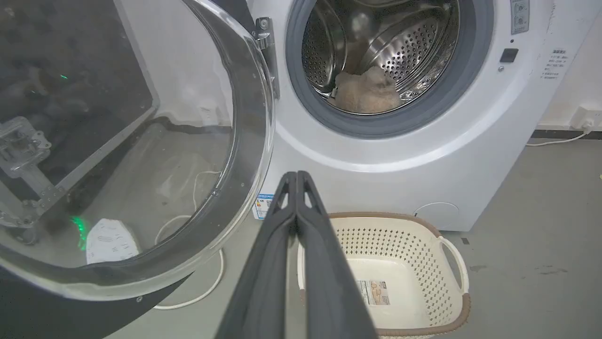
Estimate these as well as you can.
What is the distance between the camera and the point at column 494, row 144? (in centimetres)
Answer:
Depth: 44.8 cm.
Of the two, the point at column 532, row 189 and the point at column 435, row 23, which one is farther back?
Answer:
That's the point at column 532, row 189.
What distance separates the point at column 328, row 49 from the camera? (in centimetres)
Answer:
The point at column 328, row 49 sits about 74.1 cm away.
Please tell me the depth of the point at column 388, row 274 as seen from the camera. (in centimetres)
Answer:
The camera is 57.2 cm from the point at column 388, row 274.
what is distance between the point at column 435, row 23 and the point at column 345, row 153
(in centimetres)
Answer:
41.0 cm
